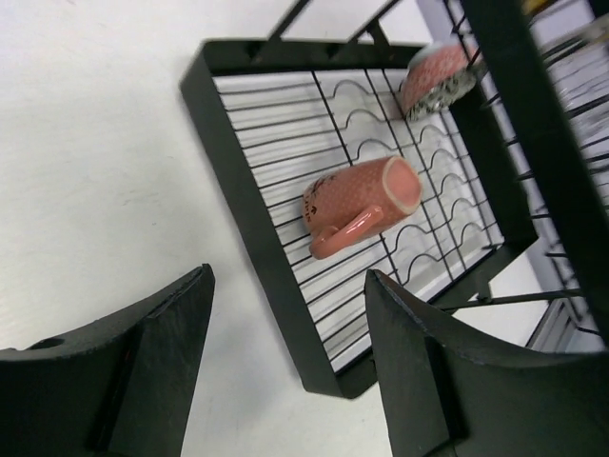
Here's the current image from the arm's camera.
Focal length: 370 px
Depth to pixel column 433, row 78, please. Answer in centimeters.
41.4 centimeters
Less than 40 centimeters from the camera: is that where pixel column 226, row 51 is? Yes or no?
Yes
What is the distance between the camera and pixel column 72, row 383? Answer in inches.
2.4 inches
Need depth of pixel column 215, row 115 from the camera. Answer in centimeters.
26.7 centimeters
